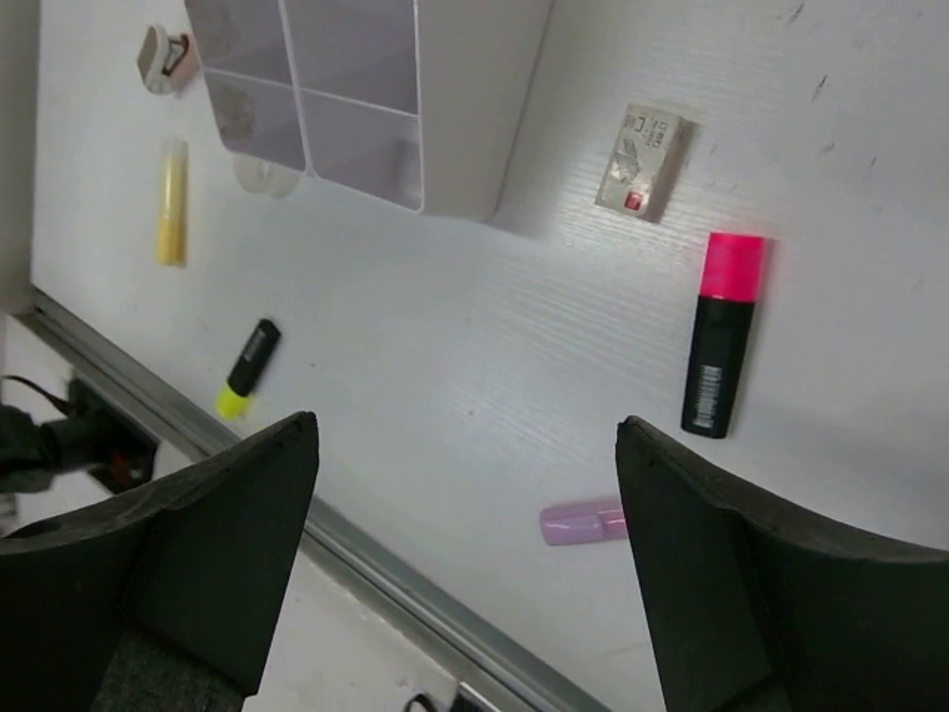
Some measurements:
Prompt: Give me the direct distance from the yellow-black highlighter at (249, 368) to the lilac tube at (580, 521). Report lengths in mm.
Response: 314

Prompt: Would you mind estimating how wide the pink-black highlighter at (722, 355) is, in mm?
Response: 26

Prompt: I need the length of the pink-black highlighter at (722, 355). Report lengths in mm.
Response: 103

Prompt: How much is the width of the labelled tan eraser, in mm?
Response: 35

Prompt: Is it the labelled tan eraser or the pale yellow stick that's closer to the camera?
Response: labelled tan eraser

Prompt: Which sits further from the lens, the yellow-black highlighter at (249, 368) or the lilac tube?
Response: yellow-black highlighter

Prompt: longest dimension the labelled tan eraser
Report lengths in mm.
Response: 55

Prompt: Camera-to-pink-black highlighter at (722, 355) range, in mm?
Response: 291

